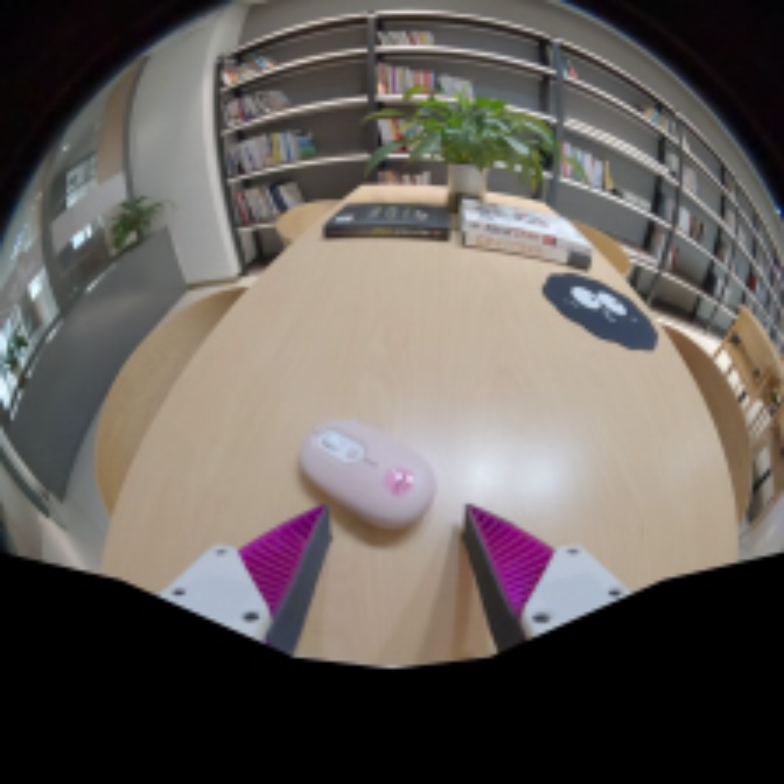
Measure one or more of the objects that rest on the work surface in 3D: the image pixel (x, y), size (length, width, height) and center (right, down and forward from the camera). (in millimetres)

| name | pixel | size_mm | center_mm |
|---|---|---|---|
| pink computer mouse | [372, 474] | [97, 55, 34] | [-19, 56, 206] |

